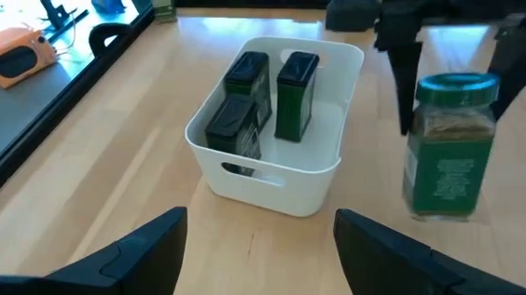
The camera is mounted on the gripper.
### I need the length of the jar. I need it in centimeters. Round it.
10 centimetres

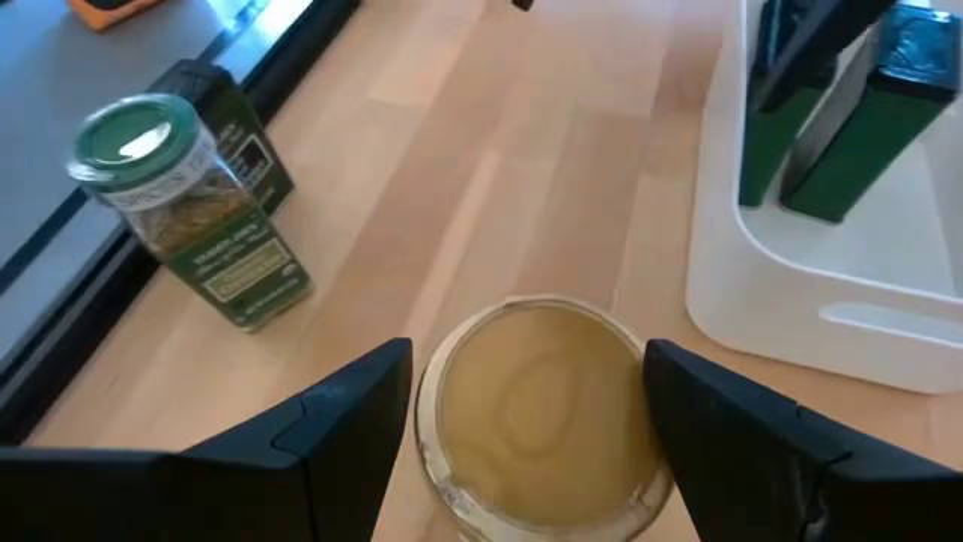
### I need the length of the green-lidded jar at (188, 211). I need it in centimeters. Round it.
11 centimetres

